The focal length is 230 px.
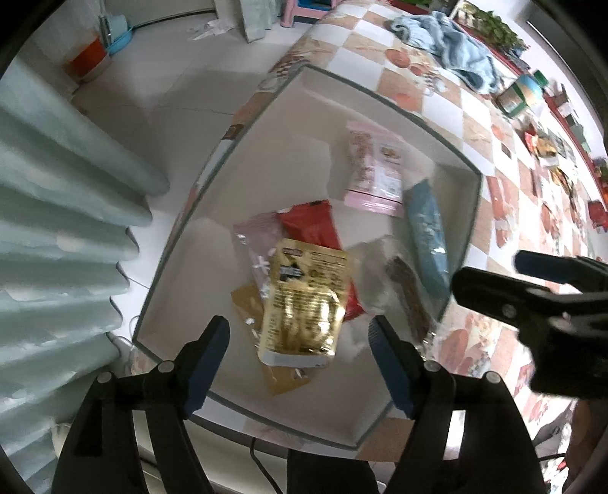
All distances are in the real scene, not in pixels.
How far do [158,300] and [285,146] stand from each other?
151 mm

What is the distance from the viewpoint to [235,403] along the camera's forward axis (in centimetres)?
13.1

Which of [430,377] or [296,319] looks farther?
[296,319]

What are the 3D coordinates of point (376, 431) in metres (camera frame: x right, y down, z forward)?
(0.070, 0.156, 0.161)

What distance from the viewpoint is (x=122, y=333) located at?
0.616 metres

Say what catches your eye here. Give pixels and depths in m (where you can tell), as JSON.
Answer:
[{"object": "red pack", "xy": [311, 224], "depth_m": 0.152}, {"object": "gold pack", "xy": [304, 307], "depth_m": 0.138}, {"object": "tan pack", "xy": [247, 300], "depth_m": 0.151}, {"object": "clear pinkish wrapper", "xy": [255, 232]}, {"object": "brown bar", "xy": [406, 293], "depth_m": 0.143}, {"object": "pink bag", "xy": [373, 167], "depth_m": 0.152}]

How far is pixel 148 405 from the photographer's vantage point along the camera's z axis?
1.90 inches

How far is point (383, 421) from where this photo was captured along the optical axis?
16.2 centimetres

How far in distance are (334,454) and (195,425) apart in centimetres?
56.8

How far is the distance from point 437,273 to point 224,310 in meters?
0.156

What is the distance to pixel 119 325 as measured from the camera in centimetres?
60.4

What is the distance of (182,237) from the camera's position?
14.0 centimetres

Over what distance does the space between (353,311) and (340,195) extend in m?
0.085

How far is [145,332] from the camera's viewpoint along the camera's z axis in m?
0.138

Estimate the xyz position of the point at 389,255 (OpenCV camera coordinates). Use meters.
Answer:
(0.069, -0.003, 0.170)

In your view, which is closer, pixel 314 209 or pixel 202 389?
pixel 202 389

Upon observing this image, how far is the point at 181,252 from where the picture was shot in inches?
5.90

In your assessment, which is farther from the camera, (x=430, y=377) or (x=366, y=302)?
(x=366, y=302)
